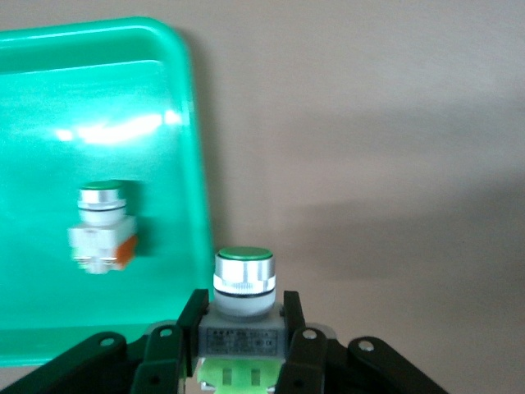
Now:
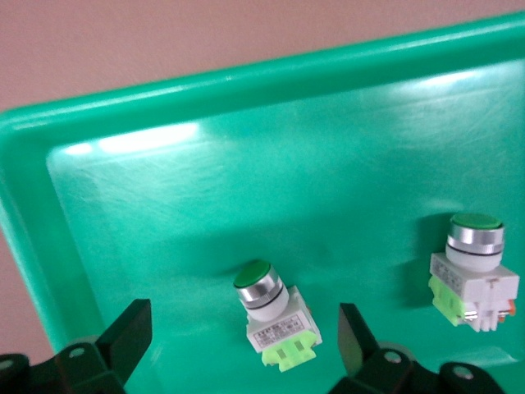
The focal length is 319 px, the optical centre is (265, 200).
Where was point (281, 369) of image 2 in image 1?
out of view
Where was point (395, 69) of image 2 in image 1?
[27, 57]
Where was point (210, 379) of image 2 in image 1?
out of view
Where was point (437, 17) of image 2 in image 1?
[76, 21]
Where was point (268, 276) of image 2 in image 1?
out of view
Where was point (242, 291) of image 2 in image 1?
out of view
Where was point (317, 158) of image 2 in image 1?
out of view
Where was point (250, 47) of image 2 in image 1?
out of view
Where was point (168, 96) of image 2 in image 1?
out of view
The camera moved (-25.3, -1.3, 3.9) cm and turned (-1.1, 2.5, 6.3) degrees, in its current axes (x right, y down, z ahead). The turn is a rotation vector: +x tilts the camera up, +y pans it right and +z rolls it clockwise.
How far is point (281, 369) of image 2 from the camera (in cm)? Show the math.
In image 1: out of view, so can't triangulate
Depth by eye: about 19.4 cm
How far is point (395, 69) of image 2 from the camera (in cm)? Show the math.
In image 1: (27, 57)
Lens distortion: small
Corrected for the turn = (27, 57) rotated by (1.1, -2.5, -6.3) degrees = (-13, 73)
Parallax in x = -13 - 395 = -408 px
Pixels from centre = -13 - 265 = -278 px
Depth = (focal length * move right - pixels from centre * move ahead) / parallax = (319 * (-25.3) - (-278) * 3.9) / (-408) = (-8070.7 - (-1084.2)) / (-408) = -6986.5 / (-408) = 17.1 cm
